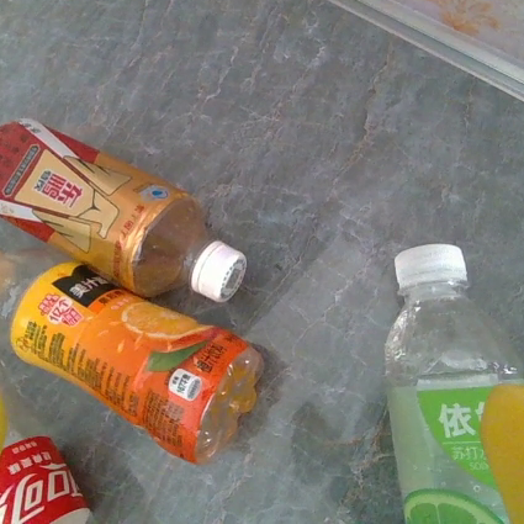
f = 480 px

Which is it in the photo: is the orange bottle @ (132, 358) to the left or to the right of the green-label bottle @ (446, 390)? Left
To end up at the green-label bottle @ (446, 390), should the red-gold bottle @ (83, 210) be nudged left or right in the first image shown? Right
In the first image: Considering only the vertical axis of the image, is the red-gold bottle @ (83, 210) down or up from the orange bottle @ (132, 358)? Up
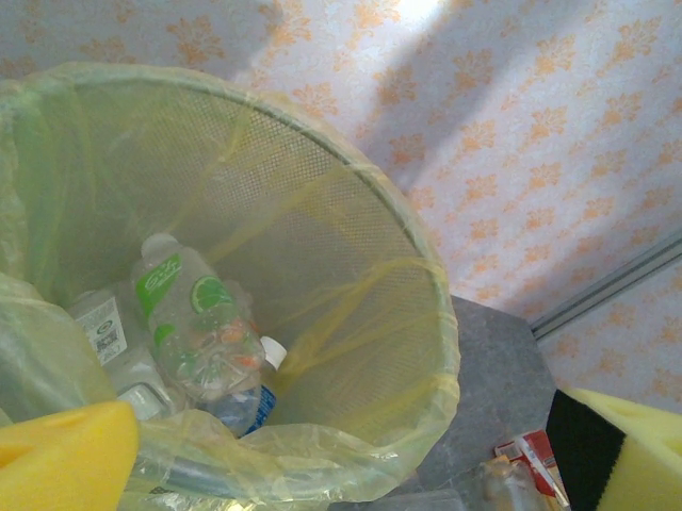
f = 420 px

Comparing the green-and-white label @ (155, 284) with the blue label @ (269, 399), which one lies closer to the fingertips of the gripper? The green-and-white label
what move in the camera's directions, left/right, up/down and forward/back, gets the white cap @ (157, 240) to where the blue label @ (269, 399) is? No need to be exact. Right: 9 cm; down: 14 cm; forward: 2 cm
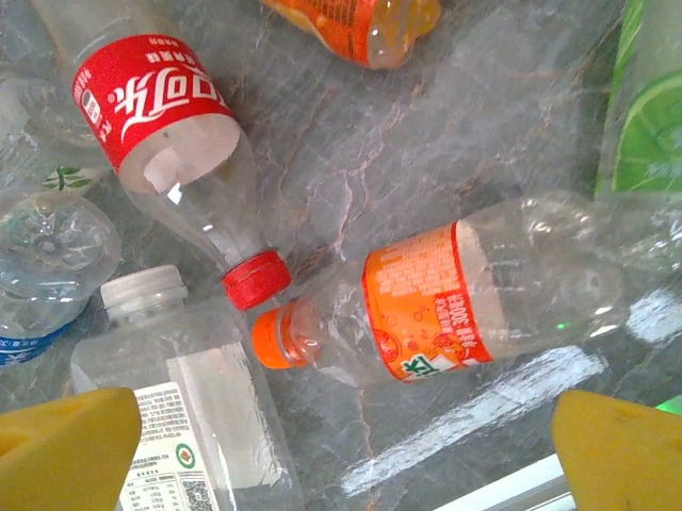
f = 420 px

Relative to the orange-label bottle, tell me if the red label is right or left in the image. Left
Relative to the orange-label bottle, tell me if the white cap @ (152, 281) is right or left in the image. Left
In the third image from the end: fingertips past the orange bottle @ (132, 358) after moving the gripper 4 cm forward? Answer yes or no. No
